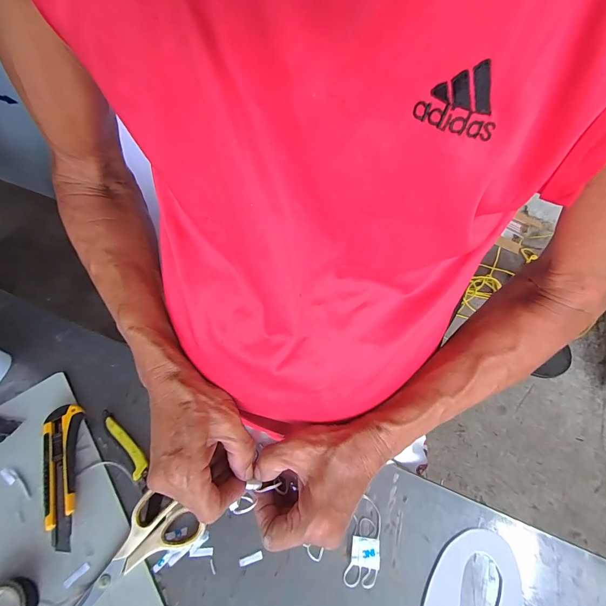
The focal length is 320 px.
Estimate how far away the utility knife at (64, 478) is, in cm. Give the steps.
Edges: (68, 404), (54, 550)
Real size across the view ≈ 17.6 cm
Apparent size = √((68 - 54)² + (550 - 404)²) = 147 px
Depth = focal length × real size / apparent size = 320 × 17.6 / 147 = 38.3 cm
